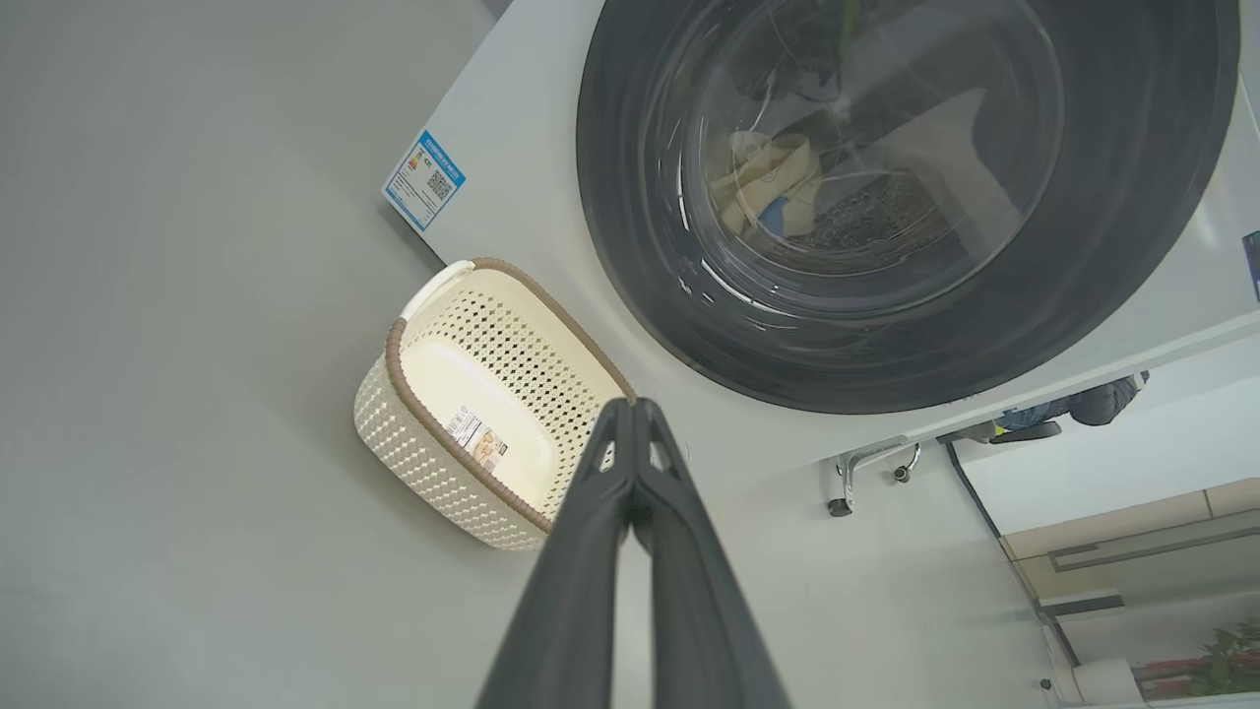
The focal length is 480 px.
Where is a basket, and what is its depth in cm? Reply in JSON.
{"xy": [492, 382], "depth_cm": 59.2}
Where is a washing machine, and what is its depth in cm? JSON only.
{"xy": [881, 213], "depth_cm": 44.4}
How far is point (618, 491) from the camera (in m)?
0.079
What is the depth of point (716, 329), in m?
0.488
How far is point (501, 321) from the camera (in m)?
0.556
